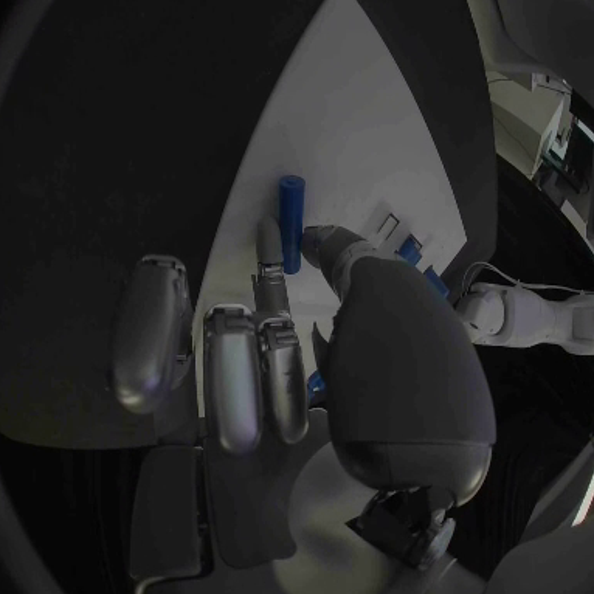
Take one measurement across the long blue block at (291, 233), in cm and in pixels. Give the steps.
Actual span ≈ 5.8 cm
Edges: (291, 176), (291, 273)
Span in the image = 273 - 176 = 97 px
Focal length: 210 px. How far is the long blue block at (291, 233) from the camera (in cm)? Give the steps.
Depth = focal length * actual span / span in the image = 210 * 5.8 / 97 = 12.6 cm
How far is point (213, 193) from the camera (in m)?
0.11
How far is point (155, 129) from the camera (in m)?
0.07
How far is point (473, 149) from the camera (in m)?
0.18
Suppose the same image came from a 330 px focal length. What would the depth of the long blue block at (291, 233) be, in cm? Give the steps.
Depth = focal length * actual span / span in the image = 330 * 5.8 / 97 = 19.7 cm
